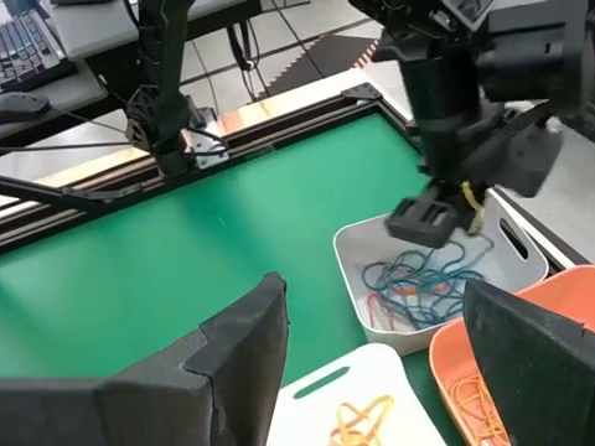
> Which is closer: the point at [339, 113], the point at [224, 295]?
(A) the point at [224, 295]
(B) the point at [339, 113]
(A)
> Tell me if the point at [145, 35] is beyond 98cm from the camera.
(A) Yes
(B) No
(B)
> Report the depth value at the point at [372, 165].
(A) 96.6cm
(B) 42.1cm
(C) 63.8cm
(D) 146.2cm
(C)
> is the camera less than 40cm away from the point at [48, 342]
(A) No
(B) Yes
(A)
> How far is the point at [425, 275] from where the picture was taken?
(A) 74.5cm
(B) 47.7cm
(B)
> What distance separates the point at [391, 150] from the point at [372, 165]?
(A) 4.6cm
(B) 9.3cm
(A)
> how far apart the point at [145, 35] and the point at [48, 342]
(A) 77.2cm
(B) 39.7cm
(B)
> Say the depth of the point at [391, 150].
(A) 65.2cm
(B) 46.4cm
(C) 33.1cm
(A)
